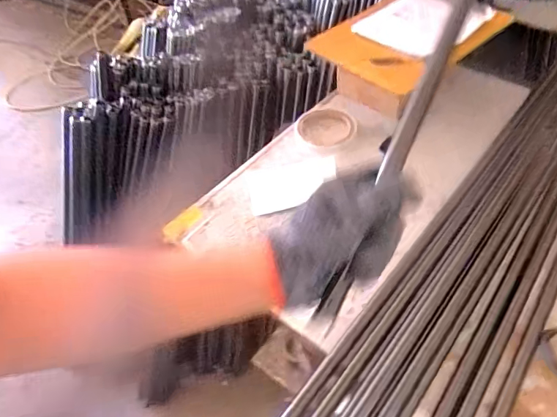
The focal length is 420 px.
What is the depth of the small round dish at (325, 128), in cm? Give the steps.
Edges: (295, 128), (356, 128)
Physical size: about 9.9 cm
Size in the image = 356 - 295 = 61 px
Depth = focal length * physical size / size in the image = 420 * 9.9 / 61 = 68.2 cm
